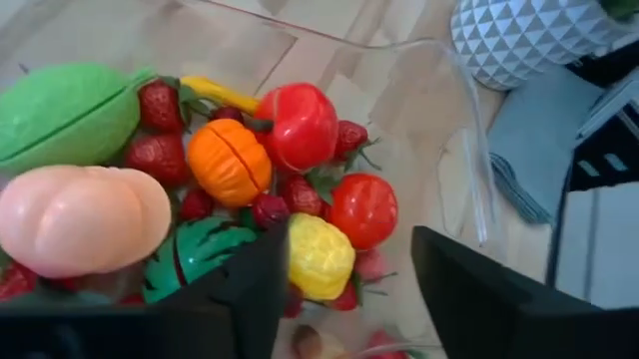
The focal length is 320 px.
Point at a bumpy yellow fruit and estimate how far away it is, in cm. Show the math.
Position in the image: (319, 255)
Endpoints: (320, 300), (322, 220)
Size in the image = √((322 − 320)² + (300 − 220)²) = 80 px
Physical size ≈ 4.8 cm
Distance from the camera = focal length × physical size / size in the image = 320 × 4.8 / 80 = 19.2 cm
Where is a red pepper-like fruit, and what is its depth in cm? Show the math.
Position in the image: (301, 124)
Endpoints: (284, 85), (314, 166)
Size in the image = √((314 − 284)² + (166 − 85)²) = 86 px
Physical size ≈ 5.3 cm
Distance from the camera = focal length × physical size / size in the image = 320 × 5.3 / 86 = 19.7 cm
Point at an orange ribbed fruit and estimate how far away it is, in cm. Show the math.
Position in the image: (228, 162)
Endpoints: (201, 126), (256, 196)
Size in the image = √((256 − 201)² + (196 − 126)²) = 89 px
Physical size ≈ 4.8 cm
Distance from the camera = focal length × physical size / size in the image = 320 × 4.8 / 89 = 17.3 cm
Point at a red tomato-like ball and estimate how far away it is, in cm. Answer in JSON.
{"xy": [361, 210], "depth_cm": 21.4}
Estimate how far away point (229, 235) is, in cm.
16.3
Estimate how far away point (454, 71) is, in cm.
36.3
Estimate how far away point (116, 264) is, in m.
0.145
